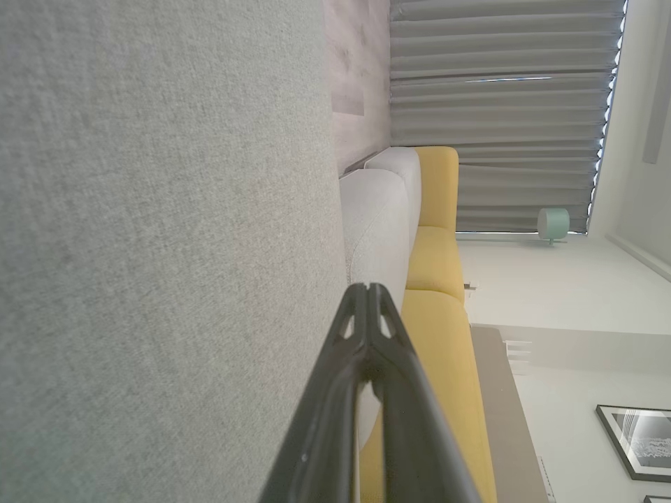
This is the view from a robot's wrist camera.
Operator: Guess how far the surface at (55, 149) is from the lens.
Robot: Depth: 10.7 centimeters.
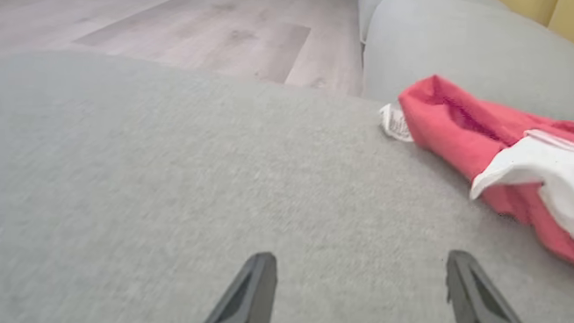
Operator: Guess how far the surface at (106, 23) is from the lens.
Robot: Depth: 187.6 centimeters.
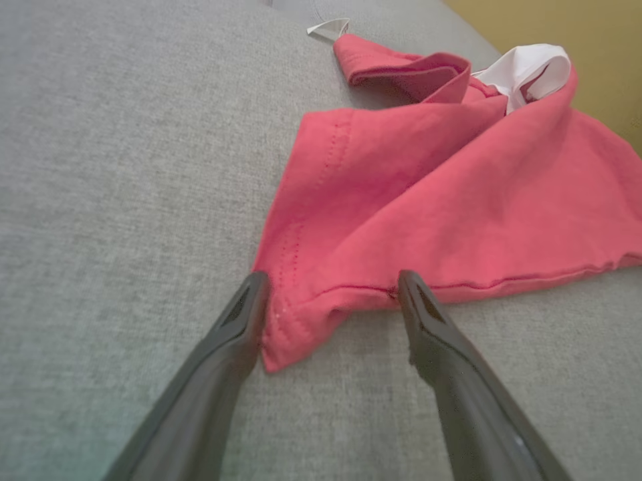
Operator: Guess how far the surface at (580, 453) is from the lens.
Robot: Depth: 10.9 centimeters.
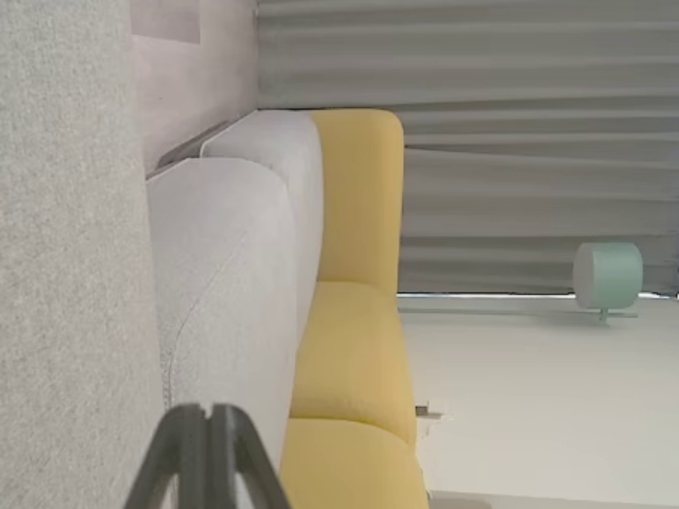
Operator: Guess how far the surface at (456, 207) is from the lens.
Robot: Depth: 378.4 centimeters.
